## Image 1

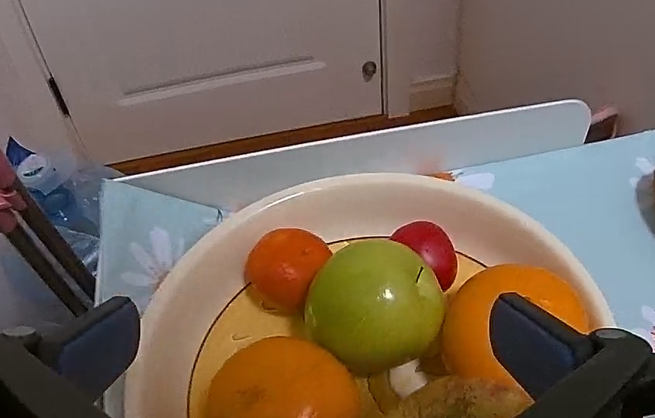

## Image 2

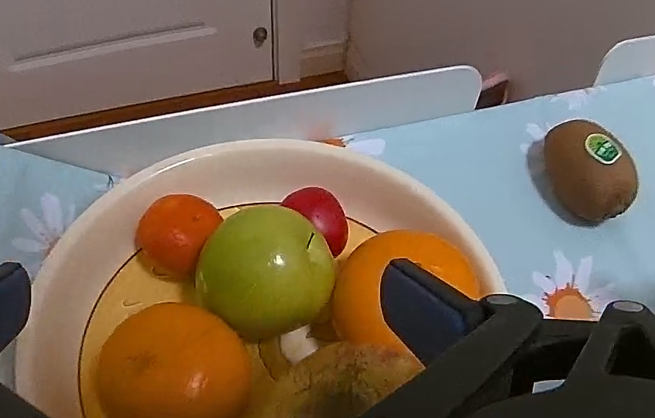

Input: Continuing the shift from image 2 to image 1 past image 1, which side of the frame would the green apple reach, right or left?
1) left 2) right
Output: 2
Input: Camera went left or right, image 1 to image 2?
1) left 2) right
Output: 2
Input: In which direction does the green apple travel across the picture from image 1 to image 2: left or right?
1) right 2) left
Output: 2
